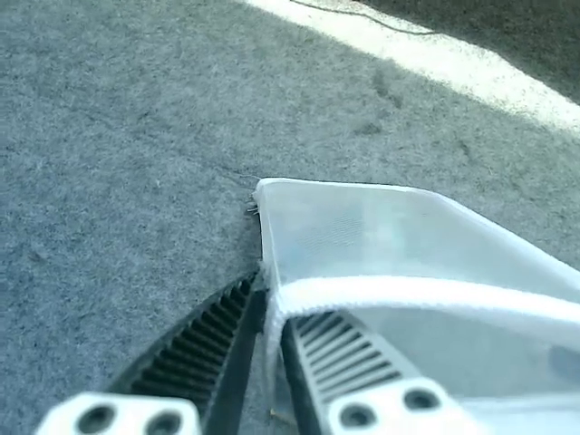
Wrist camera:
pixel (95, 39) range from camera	34.3 centimetres
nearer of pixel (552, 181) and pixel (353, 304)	pixel (353, 304)
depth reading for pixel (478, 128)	33.1 centimetres
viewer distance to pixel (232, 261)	28.0 centimetres
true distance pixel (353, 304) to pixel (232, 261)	18.8 centimetres
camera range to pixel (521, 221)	30.3 centimetres
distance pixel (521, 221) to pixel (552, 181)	4.6 centimetres
